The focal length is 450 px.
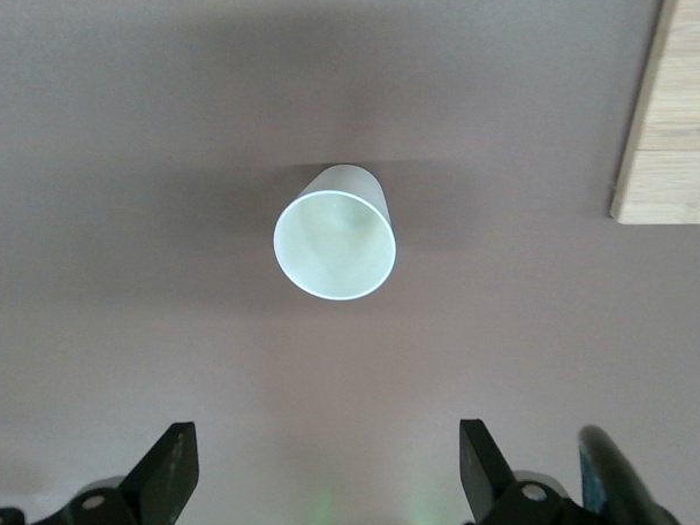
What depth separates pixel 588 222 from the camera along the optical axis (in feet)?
1.10

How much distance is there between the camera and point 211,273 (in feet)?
1.28

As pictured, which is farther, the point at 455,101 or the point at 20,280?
the point at 20,280

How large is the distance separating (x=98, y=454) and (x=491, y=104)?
0.58m

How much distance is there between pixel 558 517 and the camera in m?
0.10

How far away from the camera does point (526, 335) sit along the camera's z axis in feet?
1.29

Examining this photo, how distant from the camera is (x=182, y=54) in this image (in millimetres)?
301

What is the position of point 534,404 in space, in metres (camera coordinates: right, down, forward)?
(0.183, 0.140, 0.434)

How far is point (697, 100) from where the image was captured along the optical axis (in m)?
0.28

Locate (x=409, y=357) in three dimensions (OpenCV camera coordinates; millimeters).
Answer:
(56, 89, 418)

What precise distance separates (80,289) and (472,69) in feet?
1.26

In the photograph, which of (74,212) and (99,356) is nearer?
(74,212)

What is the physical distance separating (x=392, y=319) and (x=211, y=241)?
0.556 ft

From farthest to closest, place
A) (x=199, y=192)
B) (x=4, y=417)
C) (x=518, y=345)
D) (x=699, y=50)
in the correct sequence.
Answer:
(x=4, y=417) → (x=518, y=345) → (x=199, y=192) → (x=699, y=50)

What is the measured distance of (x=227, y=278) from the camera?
0.39 m

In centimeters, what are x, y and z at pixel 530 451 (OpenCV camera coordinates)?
(19.3, 20.3, 47.0)

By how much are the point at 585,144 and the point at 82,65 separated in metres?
0.35

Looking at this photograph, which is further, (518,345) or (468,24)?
(518,345)

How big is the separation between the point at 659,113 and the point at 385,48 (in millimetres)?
182

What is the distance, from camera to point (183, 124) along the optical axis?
326 millimetres

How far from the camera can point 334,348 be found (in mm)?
420

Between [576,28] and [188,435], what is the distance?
1.004ft

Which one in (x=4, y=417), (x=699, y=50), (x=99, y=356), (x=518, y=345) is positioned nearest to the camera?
(x=699, y=50)
